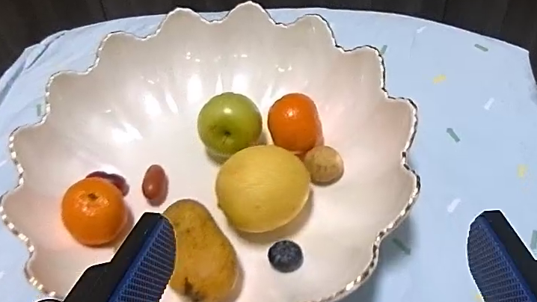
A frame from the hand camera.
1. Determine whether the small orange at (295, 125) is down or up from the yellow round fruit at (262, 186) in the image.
Up
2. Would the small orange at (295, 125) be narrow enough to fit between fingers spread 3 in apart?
Yes
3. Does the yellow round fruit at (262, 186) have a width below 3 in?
Yes
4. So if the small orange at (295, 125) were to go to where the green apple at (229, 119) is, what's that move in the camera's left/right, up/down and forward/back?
Left 1.8 in, up 0.2 in, back 0.2 in
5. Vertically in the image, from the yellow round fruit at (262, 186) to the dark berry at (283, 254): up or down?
Down
